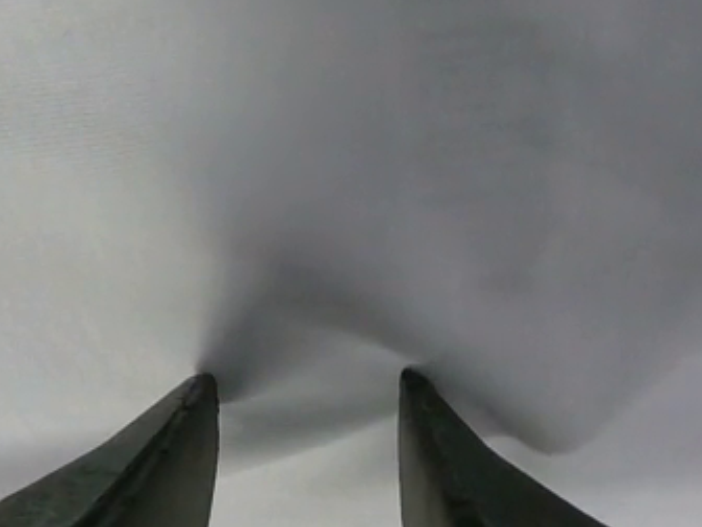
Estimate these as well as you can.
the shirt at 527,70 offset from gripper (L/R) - right: 3 cm
